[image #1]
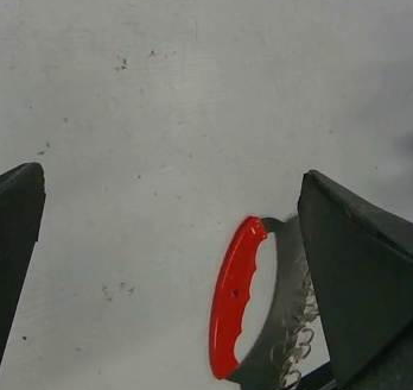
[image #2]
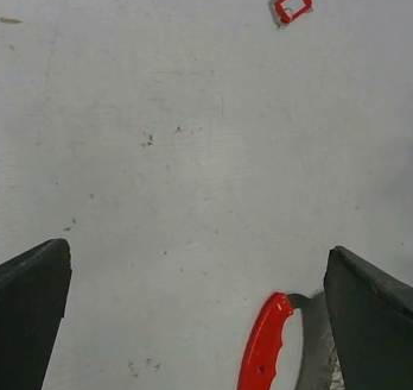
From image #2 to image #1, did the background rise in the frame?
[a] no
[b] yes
b
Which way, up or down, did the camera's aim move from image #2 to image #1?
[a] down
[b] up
a
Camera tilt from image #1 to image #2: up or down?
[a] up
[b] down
a
